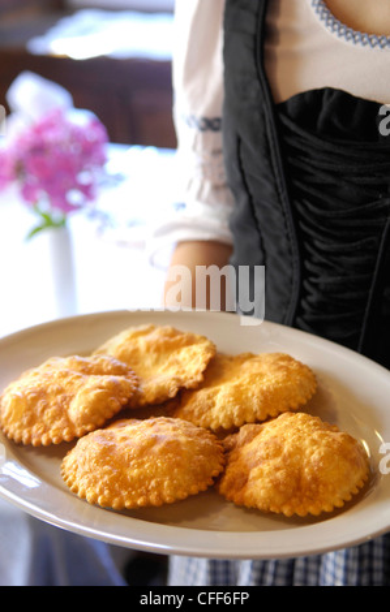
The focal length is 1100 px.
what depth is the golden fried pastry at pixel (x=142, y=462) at 34.3 in
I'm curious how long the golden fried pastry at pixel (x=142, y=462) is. 5.0 in
